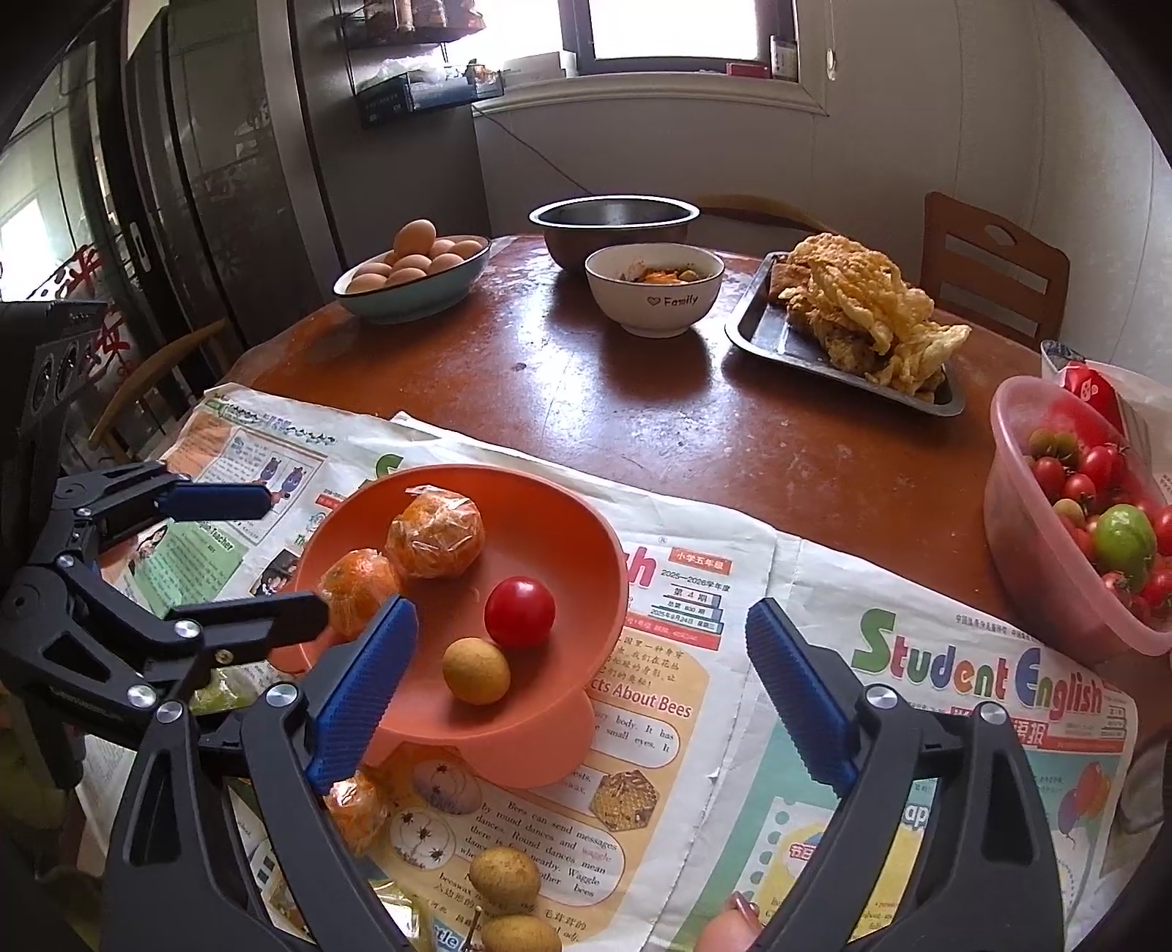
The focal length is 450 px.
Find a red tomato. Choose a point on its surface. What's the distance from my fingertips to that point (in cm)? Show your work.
Where the fingertips would meet: at (584, 608), depth ≈ 12.9 cm
Red tomato: at (518, 609), depth ≈ 16.7 cm
Forward = object depth - fingertip depth = 16.7 - 12.9 = 3.8 cm
Right of the fingertips ≈ -2.5 cm
Down from the fingertips ≈ 1.2 cm
Total distance = sqrt(forward^2 + right^2 + down^2) = sqrt(3.8^2 + (-2.5)^2 + 1.2^2) = 4.7 cm
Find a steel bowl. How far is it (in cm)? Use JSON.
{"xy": [608, 213], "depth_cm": 48.3}
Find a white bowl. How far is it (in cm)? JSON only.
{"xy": [641, 309], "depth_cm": 31.7}
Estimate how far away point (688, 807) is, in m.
0.129
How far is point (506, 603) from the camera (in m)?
0.168
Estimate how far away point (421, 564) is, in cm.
18.2
